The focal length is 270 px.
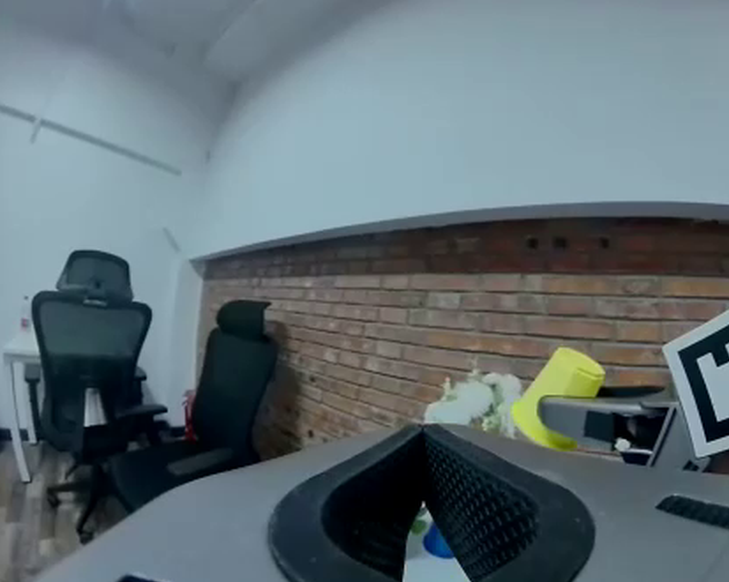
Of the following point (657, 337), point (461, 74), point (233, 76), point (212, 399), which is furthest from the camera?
point (233, 76)

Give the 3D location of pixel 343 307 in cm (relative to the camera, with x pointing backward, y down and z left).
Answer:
(-106.0, 6.5, 8.4)

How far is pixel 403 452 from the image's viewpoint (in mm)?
92

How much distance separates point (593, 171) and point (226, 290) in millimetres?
1990

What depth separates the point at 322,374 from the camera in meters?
1.083

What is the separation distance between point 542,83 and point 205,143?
2604mm

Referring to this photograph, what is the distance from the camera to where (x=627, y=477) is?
0.146ft

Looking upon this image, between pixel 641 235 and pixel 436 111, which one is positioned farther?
pixel 436 111

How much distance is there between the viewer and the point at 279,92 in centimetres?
153.9

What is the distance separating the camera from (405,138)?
2.643 feet

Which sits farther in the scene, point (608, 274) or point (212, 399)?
point (212, 399)

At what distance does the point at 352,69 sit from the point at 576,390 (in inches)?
58.39

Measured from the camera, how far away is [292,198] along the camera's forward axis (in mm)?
1153

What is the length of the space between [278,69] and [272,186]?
4.022 feet

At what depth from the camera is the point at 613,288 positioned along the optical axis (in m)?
0.492

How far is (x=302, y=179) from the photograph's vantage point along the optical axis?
1.127 metres

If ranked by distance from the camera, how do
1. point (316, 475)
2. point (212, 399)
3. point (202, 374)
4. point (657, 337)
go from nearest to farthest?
point (316, 475) → point (657, 337) → point (212, 399) → point (202, 374)

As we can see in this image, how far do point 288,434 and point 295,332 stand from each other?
48.9 centimetres

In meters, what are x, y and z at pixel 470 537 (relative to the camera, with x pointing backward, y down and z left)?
(-0.067, 0.086, -0.032)

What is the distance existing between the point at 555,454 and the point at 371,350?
88.8cm

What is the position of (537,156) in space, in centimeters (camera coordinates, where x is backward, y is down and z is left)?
(-53.3, -34.2, -41.4)

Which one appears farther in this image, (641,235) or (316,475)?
(641,235)

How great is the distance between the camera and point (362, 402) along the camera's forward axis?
3.070 feet
